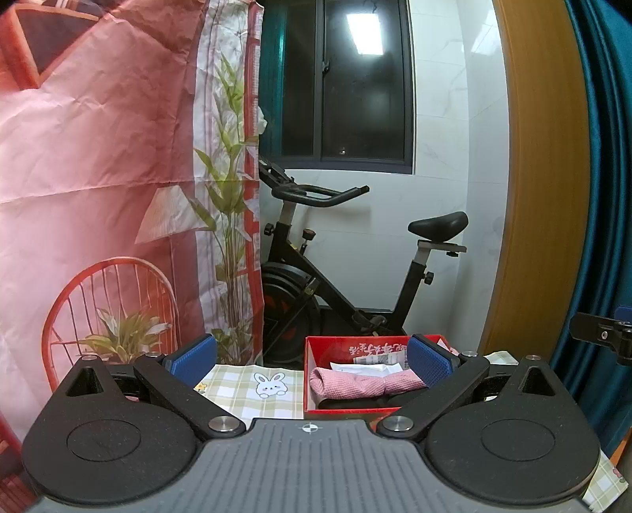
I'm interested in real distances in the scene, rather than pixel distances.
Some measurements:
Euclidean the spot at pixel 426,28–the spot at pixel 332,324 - 160.7 cm
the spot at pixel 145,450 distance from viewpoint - 4.5 cm
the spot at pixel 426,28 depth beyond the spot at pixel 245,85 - 18.0 cm
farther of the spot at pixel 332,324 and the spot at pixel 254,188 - the spot at pixel 332,324
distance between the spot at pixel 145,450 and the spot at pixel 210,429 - 1.7 cm
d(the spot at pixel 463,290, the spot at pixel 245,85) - 127.3 cm
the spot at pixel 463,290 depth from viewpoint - 127.1 cm
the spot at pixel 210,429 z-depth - 5.7 cm
